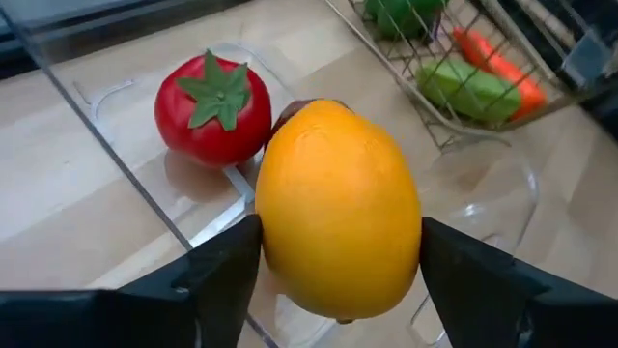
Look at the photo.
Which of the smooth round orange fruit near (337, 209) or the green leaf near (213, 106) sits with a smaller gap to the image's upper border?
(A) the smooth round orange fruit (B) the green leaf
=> (B) the green leaf
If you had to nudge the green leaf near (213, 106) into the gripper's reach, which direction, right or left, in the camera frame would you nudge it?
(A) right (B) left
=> (A) right
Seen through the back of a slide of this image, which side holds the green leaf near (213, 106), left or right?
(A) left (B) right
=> (B) right
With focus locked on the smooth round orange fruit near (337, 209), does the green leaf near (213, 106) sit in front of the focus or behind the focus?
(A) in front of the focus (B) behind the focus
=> (B) behind the focus
